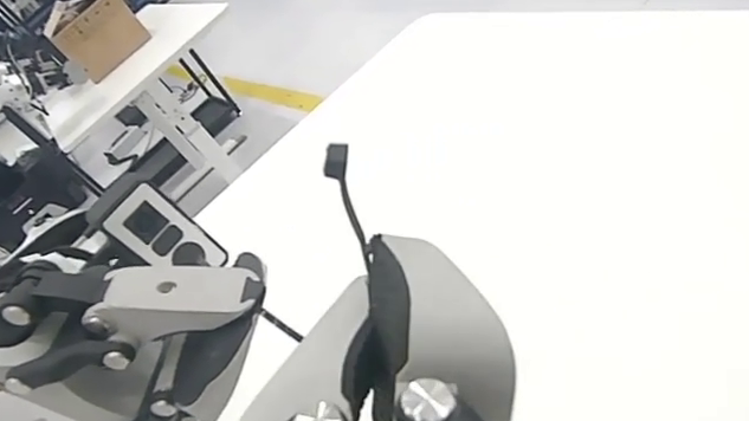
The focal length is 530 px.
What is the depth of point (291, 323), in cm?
43.8
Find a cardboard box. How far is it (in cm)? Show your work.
Location: (95, 27)
Opposite edges: (64, 54), (125, 2)
Span in pixels = sqrt((125 - 64)^2 + (54 - 2)^2) = 80 px
Actual span: about 22.6 cm
Depth = focal length * actual span / span in pixels = 530 * 22.6 / 80 = 149.7 cm
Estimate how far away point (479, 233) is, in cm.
39.9
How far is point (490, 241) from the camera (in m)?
0.389
